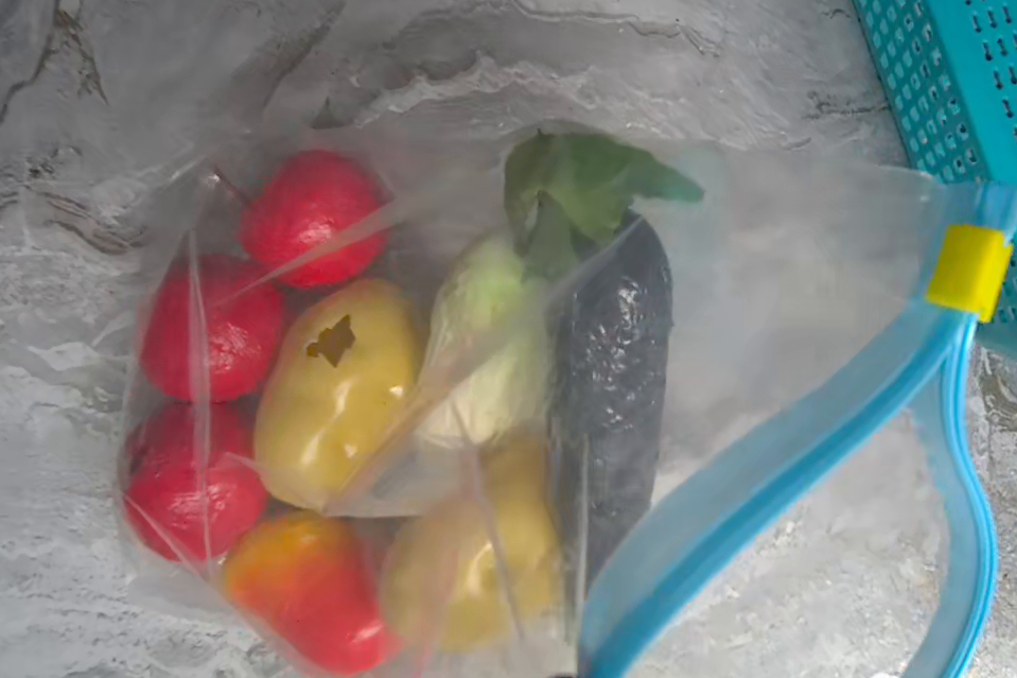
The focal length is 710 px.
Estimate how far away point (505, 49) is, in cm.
36.4
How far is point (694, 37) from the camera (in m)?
0.372
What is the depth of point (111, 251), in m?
0.340
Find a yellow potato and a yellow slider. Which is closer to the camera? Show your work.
Yellow potato: pixel (337, 370), depth ≈ 28.2 cm
Yellow slider: pixel (968, 270), depth ≈ 12.7 cm
Comparison: 12.7 < 28.2
Closer to the camera: yellow slider
